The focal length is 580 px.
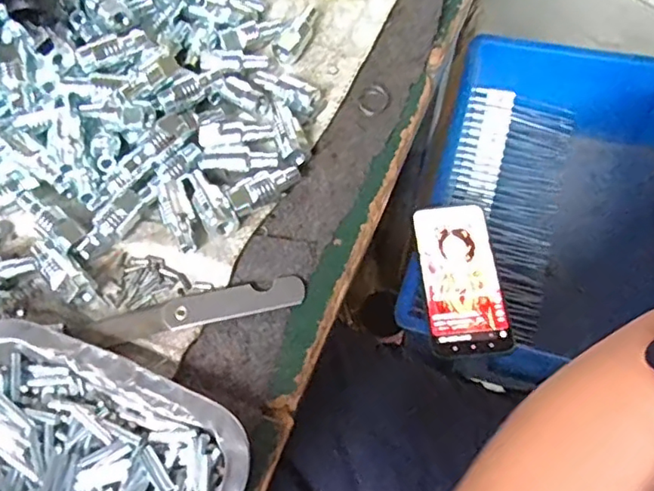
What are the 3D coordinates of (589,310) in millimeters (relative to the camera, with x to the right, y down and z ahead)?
(321, 80, 707)

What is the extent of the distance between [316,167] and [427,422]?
220mm

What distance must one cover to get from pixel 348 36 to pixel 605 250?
1.528 ft

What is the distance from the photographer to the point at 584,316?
0.70 meters

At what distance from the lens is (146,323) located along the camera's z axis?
35.9 centimetres

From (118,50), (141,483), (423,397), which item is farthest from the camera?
(423,397)

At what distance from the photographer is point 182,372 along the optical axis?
1.146 ft

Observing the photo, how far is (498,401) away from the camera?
0.51m

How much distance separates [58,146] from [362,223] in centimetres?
21.0

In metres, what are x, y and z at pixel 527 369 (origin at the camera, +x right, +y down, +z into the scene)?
(0.181, 0.111, 0.522)

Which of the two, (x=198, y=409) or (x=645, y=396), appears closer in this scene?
(x=645, y=396)

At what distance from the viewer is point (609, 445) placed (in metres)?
0.25

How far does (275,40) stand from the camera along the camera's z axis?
0.47m

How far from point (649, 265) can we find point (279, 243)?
1.837 feet

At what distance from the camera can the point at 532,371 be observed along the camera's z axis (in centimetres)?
52.1

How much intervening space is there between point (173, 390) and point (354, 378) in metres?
0.18

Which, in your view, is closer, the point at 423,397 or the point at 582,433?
the point at 582,433

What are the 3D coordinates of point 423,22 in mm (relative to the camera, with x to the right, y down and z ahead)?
(80, -185, 479)

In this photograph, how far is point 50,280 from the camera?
14.44 inches

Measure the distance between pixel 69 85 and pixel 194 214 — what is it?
133 millimetres

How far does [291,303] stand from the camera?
1.209ft

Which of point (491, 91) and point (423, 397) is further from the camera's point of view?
point (491, 91)

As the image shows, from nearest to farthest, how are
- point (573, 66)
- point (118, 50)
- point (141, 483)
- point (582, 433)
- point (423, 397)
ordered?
point (582, 433)
point (141, 483)
point (118, 50)
point (423, 397)
point (573, 66)
